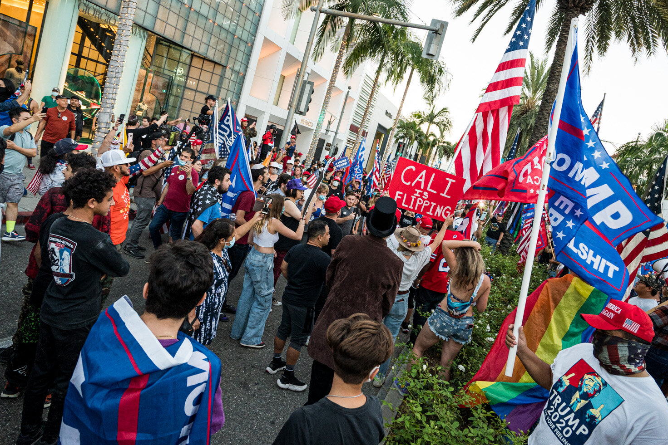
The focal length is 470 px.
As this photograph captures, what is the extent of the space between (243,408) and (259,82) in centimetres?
3188

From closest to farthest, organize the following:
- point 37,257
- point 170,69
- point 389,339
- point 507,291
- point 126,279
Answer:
point 389,339
point 37,257
point 126,279
point 507,291
point 170,69

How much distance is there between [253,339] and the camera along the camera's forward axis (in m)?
5.54

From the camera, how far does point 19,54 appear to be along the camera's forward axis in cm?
1644

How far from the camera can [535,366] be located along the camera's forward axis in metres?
3.12

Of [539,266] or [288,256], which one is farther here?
[539,266]

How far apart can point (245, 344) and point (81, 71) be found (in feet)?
58.1

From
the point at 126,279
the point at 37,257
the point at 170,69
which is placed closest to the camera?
the point at 37,257

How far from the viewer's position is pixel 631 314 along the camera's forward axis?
2381mm

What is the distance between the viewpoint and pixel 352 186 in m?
14.1

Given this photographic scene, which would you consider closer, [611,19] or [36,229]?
[36,229]

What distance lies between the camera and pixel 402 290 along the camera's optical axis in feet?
18.3

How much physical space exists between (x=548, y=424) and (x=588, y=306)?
178cm

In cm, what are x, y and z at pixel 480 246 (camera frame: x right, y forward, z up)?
(168, 527, -27)

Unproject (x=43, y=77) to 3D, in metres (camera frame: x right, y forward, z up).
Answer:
(-10.33, 17.04, 5.22)

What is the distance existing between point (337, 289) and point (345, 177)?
10756mm

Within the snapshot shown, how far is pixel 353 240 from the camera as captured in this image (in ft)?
13.0

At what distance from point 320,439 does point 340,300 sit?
1.87m

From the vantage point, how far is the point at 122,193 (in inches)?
197

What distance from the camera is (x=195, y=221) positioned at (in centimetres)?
574

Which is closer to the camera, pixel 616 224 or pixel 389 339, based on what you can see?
pixel 389 339

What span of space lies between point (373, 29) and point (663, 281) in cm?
2022

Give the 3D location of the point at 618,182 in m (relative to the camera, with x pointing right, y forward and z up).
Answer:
(2.42, 3.82, 0.34)
